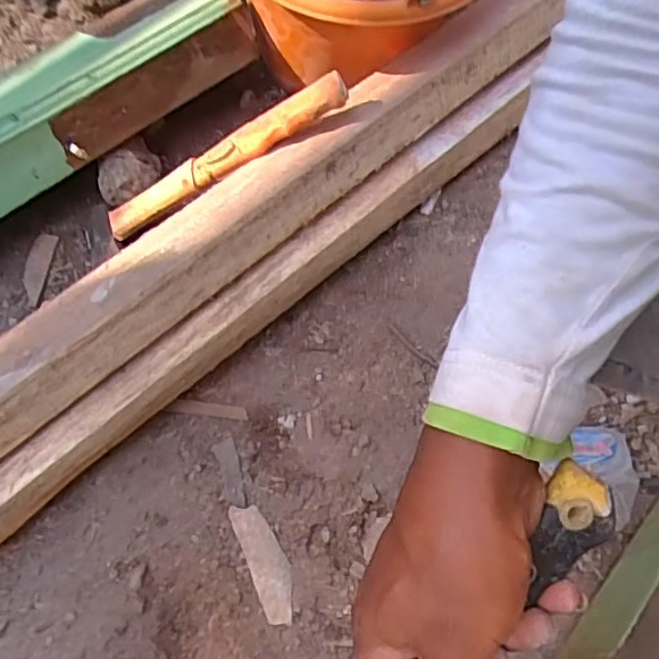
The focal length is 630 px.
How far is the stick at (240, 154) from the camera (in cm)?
51.3
